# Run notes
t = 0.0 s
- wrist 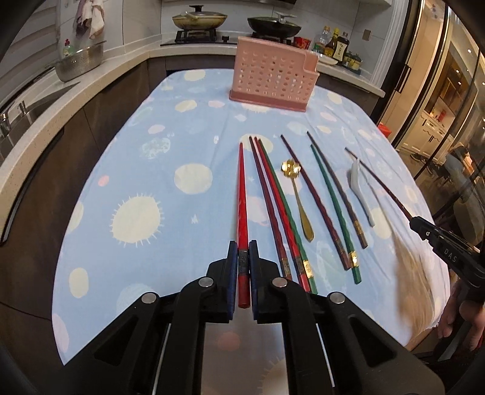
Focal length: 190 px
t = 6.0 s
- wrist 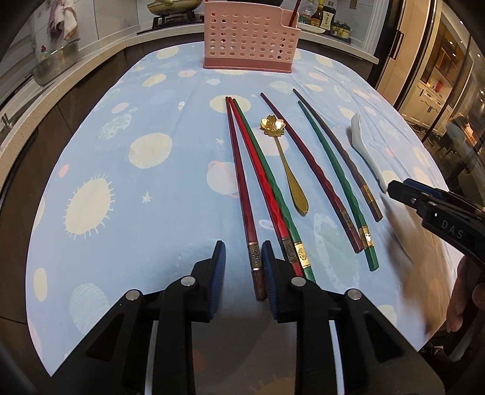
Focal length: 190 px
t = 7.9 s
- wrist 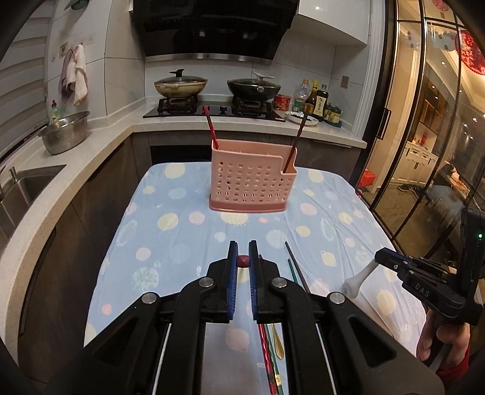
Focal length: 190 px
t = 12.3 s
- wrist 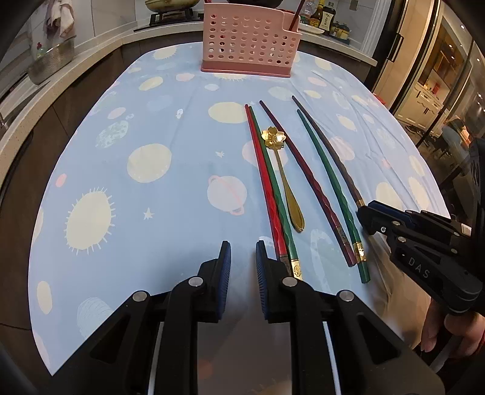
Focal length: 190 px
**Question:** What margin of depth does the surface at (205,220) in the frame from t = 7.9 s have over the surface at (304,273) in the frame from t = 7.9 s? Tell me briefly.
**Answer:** About 78 millimeters further away.

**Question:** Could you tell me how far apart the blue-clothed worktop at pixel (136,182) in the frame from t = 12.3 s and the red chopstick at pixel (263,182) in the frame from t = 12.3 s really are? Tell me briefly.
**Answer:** Best guess: 122 millimeters.

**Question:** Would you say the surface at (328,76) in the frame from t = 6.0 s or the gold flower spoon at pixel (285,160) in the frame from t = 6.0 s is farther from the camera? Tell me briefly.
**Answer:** The farther one is the surface at (328,76) in the frame from t = 6.0 s.

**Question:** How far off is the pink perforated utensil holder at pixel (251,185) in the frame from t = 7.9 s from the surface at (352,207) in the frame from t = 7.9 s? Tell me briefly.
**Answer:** Looks like 343 millimeters.

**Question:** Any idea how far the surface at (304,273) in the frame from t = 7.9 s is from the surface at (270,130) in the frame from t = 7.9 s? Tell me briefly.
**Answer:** About 707 millimeters, straight-line.

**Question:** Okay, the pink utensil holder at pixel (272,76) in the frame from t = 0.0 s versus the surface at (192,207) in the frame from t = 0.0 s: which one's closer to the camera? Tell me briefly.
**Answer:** The surface at (192,207) in the frame from t = 0.0 s is nearer.

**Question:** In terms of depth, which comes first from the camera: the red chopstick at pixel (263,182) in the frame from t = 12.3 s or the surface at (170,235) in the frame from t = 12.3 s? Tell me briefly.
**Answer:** The surface at (170,235) in the frame from t = 12.3 s, it seems.

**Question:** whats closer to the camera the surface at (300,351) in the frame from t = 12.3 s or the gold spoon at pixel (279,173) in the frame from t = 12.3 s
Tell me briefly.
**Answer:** The surface at (300,351) in the frame from t = 12.3 s, I think.

